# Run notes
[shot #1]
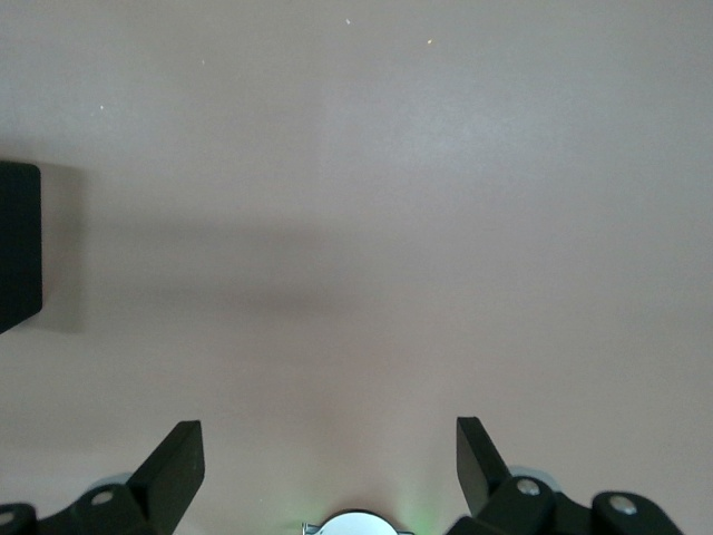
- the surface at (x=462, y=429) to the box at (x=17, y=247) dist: 660 millimeters.
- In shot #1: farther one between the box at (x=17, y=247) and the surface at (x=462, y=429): The box at (x=17, y=247).
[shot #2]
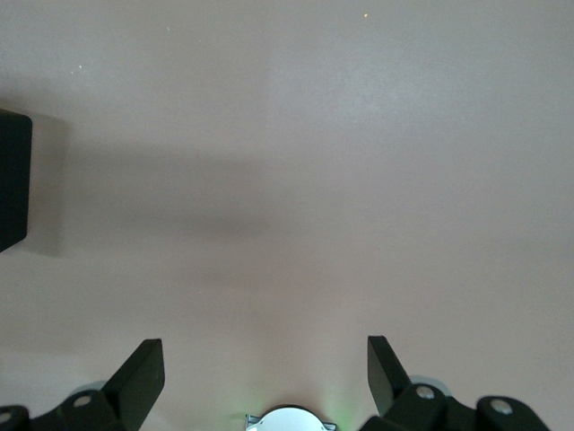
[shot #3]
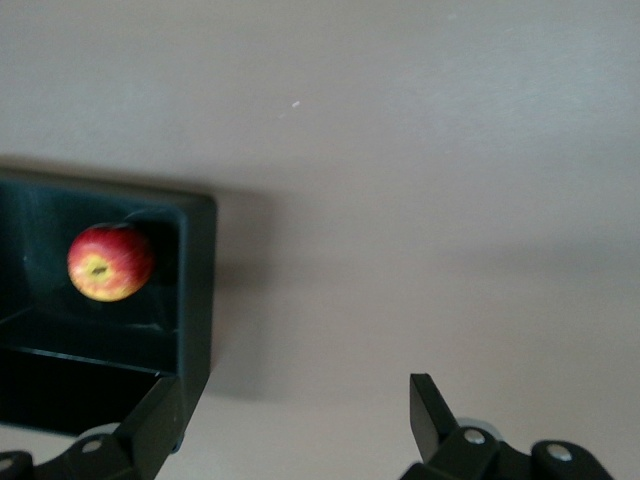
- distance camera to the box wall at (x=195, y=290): 353 millimeters.
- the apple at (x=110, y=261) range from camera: 359 millimeters.
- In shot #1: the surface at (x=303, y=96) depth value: 576 millimeters.
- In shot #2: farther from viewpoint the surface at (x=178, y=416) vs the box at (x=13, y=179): The surface at (x=178, y=416).
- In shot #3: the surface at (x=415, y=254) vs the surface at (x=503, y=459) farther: The surface at (x=415, y=254).
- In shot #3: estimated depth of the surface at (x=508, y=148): 359 millimeters.
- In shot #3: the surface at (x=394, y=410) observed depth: 449 millimeters.
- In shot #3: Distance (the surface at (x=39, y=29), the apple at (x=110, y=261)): 236 millimeters.
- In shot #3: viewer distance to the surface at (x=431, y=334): 418 millimeters.
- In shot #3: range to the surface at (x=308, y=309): 424 millimeters.
